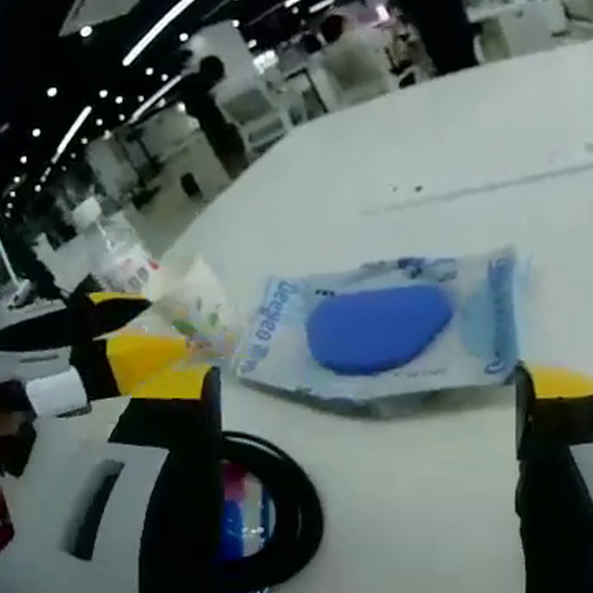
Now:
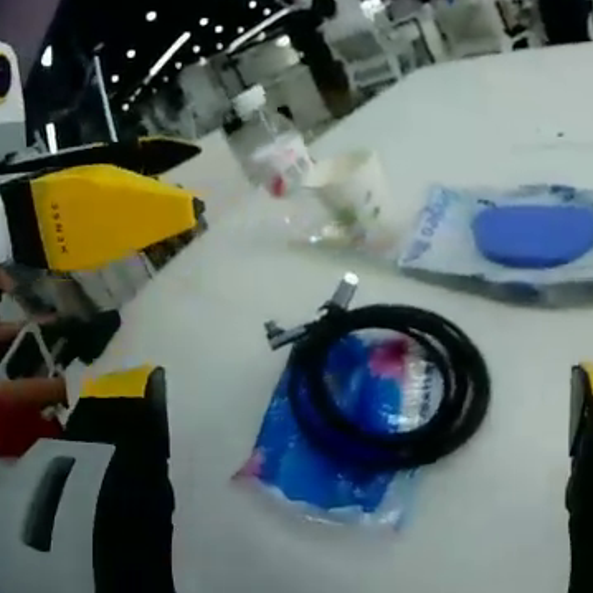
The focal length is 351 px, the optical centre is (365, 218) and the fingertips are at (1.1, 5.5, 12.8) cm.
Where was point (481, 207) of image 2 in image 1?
[319, 299]
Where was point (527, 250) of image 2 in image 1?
[360, 352]
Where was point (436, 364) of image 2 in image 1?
[267, 490]
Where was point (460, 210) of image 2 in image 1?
[297, 305]
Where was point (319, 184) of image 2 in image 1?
[156, 294]
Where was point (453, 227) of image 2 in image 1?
[290, 327]
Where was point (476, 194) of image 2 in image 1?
[315, 283]
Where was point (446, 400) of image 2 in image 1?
[276, 527]
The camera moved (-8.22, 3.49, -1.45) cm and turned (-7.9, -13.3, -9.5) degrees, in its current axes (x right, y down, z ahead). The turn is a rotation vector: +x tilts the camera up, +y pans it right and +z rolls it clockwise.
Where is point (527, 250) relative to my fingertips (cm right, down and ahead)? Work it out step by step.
Match in image 1: (360, 352)
Lens distortion: too large to triangulate
Estimated depth ≈ 23.1 cm
Right of the camera ≈ 11.6 cm
Down from the camera ≈ 2.3 cm
Offset = (right, down, depth) - fingertips = (11.6, 2.3, 23.1) - (1.1, 5.5, 12.8) = (10.5, -3.2, 10.3) cm
Between the fingers? no
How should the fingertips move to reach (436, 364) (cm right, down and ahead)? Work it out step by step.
Match in image 1: (267, 490)
Lens distortion: too large to triangulate
Estimated depth ≈ 18.9 cm
Right of the camera ≈ 4.2 cm
Down from the camera ≈ 8.5 cm
Offset = (right, down, depth) - fingertips = (4.2, 8.5, 18.9) - (1.1, 5.5, 12.8) = (3.1, 3.0, 6.1) cm
Between the fingers? no
